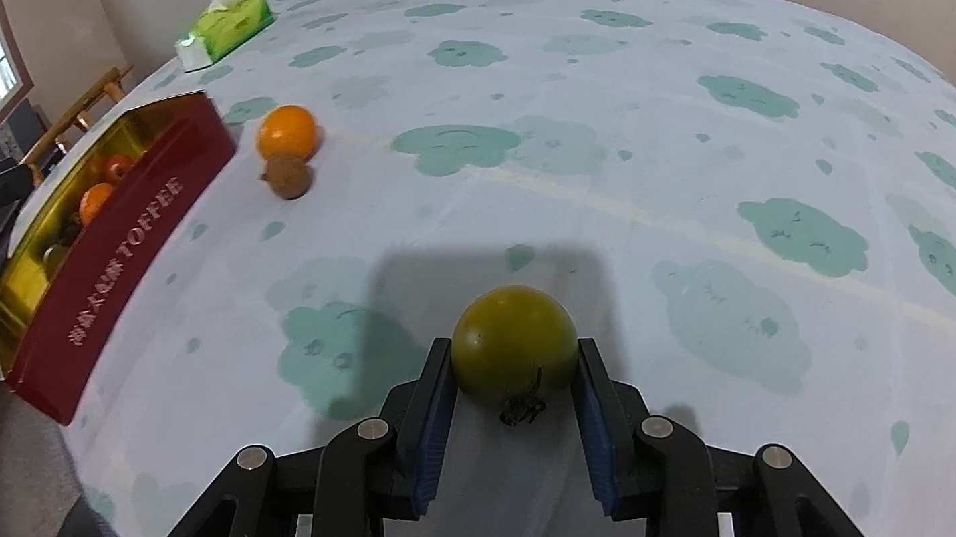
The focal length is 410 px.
**Question:** To move the cloud-print cloth at <649, 126> closer to the middle of the picture, which way would it have to go, right or left?
**Answer:** left

**Question:** If you rotated the image a full 360 degrees, which side of the green tomato at <513, 340> would the small brown fruit at <288, 180> be on, left or right?
**Answer:** left

**Question:** Which would a tape measure from the camera show a smaller reading for, the small brown fruit at <288, 180> or the green tomato at <513, 340>?
**Answer:** the green tomato

**Question:** Suppose the wrist-camera picture is spun 180 degrees. Of the small brown fruit at <288, 180> or the green tomato at <513, 340>, which ends up closer to the image's top?
**Answer:** the green tomato

**Question:** Sorting the green tomato at <513, 340> and the small brown fruit at <288, 180> by pixel x in ascending order, which comes first, the green tomato at <513, 340> or the small brown fruit at <288, 180>?
**Answer:** the small brown fruit

